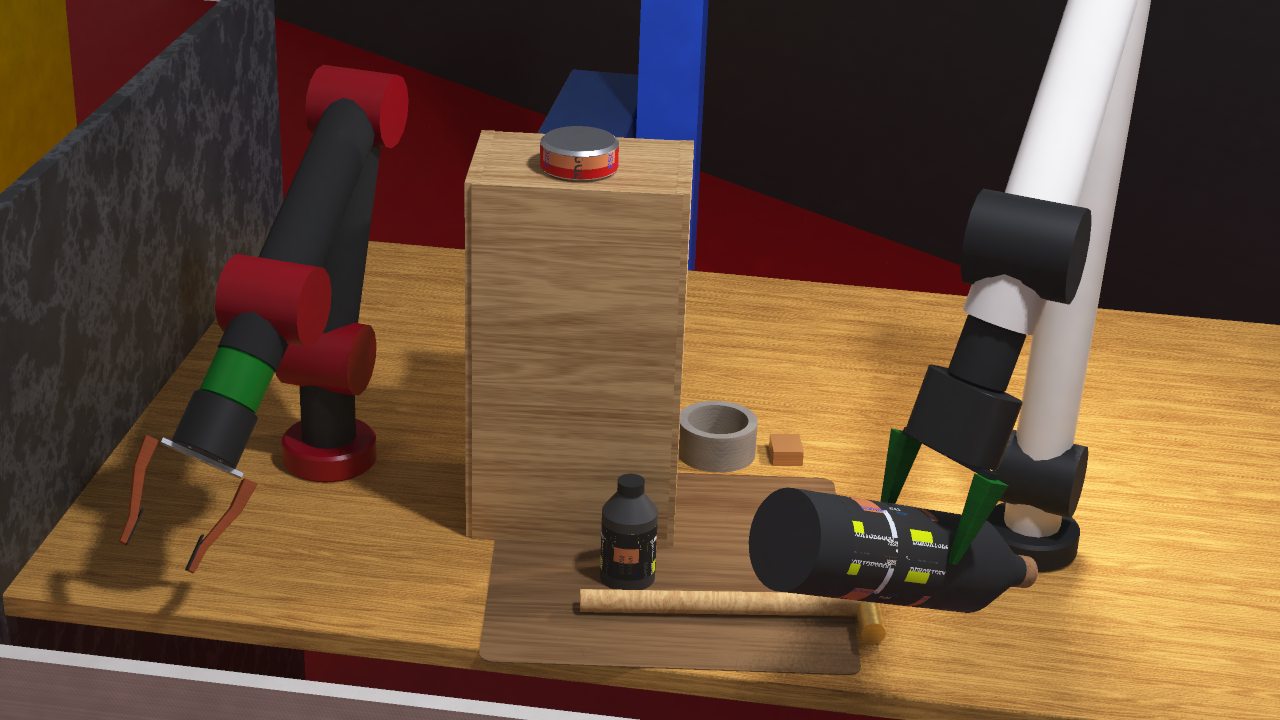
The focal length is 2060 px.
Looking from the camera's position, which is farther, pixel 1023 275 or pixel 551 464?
pixel 551 464

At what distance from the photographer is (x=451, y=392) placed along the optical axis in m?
2.703

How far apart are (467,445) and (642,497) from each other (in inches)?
8.50

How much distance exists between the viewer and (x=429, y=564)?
2330 mm

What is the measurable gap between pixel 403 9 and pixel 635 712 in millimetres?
3443

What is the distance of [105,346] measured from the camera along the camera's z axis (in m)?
2.474

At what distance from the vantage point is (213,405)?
6.990 ft

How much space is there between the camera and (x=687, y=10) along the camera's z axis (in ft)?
12.808

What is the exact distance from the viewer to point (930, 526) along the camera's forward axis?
179.4 centimetres

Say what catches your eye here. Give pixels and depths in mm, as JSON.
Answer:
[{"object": "can", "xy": [579, 154], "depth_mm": 2181}, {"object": "bottle", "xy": [878, 553], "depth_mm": 1740}]

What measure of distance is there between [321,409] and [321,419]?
0.045 ft

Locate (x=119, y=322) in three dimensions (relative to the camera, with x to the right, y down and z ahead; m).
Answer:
(-0.635, -0.046, 2.512)

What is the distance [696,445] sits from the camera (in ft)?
8.303

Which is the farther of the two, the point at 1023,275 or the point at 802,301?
the point at 802,301

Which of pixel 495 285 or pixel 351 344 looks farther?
pixel 351 344

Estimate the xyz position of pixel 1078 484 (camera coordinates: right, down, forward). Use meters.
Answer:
(0.500, 0.142, 2.347)

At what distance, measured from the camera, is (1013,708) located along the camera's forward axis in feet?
6.970

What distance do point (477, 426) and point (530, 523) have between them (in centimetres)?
13.8
